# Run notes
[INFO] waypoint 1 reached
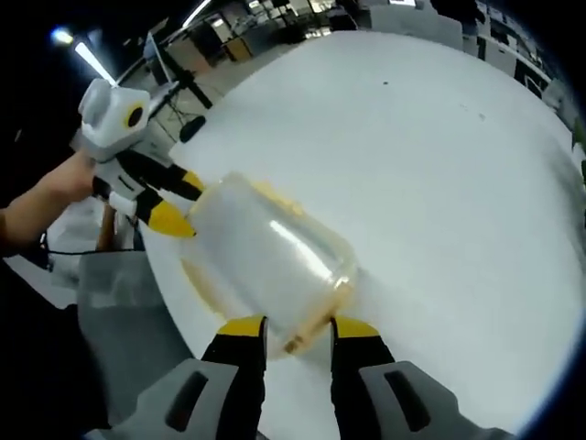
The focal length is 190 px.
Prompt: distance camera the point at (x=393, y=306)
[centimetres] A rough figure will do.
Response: 17 cm

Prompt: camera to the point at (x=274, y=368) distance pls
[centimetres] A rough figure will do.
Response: 18 cm

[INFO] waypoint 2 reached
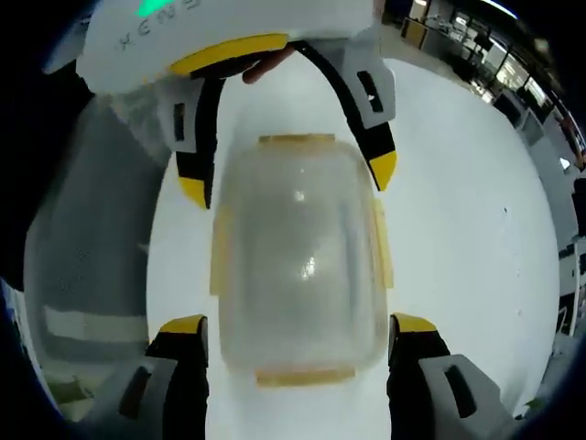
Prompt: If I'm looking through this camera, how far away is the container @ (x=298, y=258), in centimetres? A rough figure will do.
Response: 19 cm

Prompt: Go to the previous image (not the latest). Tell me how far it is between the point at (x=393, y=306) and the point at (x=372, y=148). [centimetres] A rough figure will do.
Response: 20 cm

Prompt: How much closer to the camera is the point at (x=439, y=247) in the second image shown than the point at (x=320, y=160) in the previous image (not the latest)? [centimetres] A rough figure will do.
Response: 7 cm

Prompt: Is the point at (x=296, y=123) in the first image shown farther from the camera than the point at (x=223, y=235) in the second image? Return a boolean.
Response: True

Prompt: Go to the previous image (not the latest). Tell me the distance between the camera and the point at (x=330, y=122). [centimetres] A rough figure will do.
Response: 29 cm

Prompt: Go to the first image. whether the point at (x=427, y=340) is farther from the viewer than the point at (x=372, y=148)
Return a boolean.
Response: False

